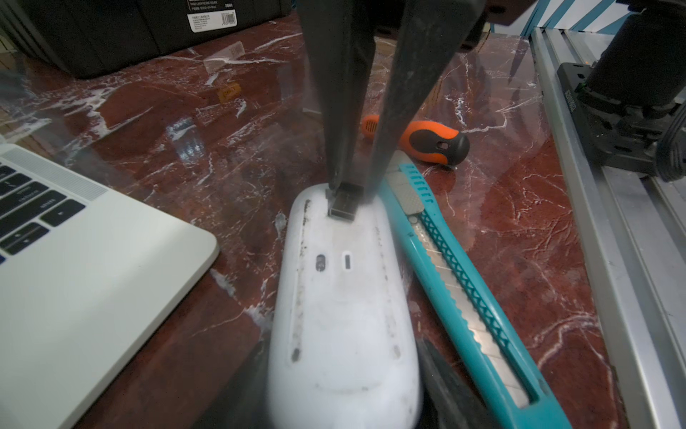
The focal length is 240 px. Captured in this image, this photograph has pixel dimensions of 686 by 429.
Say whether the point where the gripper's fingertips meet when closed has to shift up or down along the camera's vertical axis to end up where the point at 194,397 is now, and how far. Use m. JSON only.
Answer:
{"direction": "down", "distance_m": 0.017}

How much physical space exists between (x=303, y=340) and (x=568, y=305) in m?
0.13

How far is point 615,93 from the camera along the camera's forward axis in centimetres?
21.5

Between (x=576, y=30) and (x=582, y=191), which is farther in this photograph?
(x=576, y=30)

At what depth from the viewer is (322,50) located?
8.6 cm

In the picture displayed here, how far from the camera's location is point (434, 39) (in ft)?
0.25

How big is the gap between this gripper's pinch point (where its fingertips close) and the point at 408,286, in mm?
46

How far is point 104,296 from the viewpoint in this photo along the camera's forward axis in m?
0.11

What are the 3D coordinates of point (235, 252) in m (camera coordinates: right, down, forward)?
(-0.061, 0.021, 0.136)

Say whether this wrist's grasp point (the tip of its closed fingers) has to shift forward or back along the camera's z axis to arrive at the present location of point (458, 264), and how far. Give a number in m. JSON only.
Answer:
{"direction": "forward", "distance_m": 0.024}

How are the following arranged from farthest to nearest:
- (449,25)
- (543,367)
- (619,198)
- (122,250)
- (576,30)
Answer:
(576,30), (619,198), (122,250), (543,367), (449,25)

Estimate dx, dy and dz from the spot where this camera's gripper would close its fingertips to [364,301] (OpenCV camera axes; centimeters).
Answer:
(0.8, -1.9, -0.5)

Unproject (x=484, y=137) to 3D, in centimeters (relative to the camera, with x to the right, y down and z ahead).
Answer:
(12.6, -6.3, 21.3)

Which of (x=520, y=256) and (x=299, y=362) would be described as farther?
(x=520, y=256)

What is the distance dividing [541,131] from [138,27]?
1.541 feet

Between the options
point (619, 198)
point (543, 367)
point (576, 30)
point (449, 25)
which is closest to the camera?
point (449, 25)

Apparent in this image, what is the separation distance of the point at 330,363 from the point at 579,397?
0.334 feet

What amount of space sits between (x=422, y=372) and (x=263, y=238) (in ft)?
0.34

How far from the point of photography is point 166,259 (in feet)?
0.40

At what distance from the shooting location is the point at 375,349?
0.260 feet

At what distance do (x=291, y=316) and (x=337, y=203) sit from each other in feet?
0.17

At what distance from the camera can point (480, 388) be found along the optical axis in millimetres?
91

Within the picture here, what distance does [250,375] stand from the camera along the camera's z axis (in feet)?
0.23

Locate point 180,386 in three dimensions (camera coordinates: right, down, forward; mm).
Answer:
(-65, 65, 96)

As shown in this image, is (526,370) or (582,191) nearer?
(526,370)

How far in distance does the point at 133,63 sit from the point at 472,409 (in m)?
0.46

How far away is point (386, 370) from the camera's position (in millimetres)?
75
